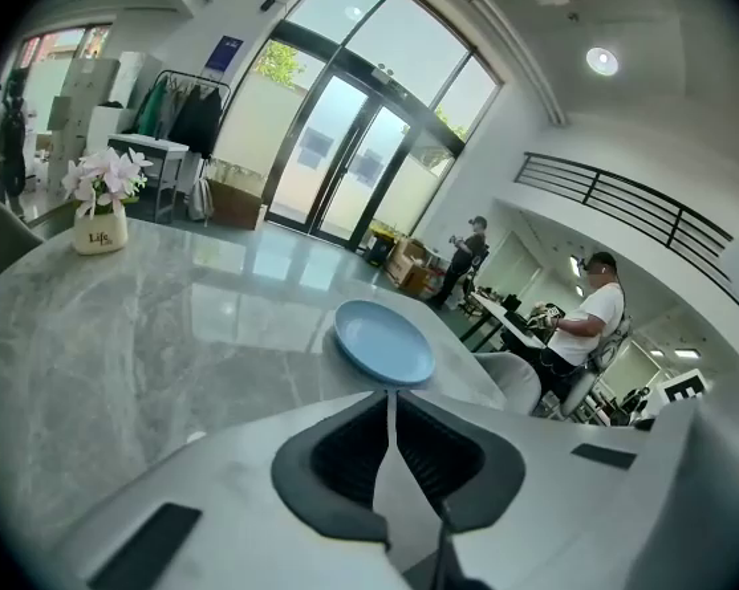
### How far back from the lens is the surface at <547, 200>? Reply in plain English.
The camera is 2.54m from the surface at <547, 200>.

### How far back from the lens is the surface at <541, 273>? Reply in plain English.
The camera is 5.76m from the surface at <541, 273>.

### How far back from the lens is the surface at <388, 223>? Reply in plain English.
The camera is 3.45m from the surface at <388, 223>.

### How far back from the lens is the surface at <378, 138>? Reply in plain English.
The camera is 2.56m from the surface at <378, 138>.

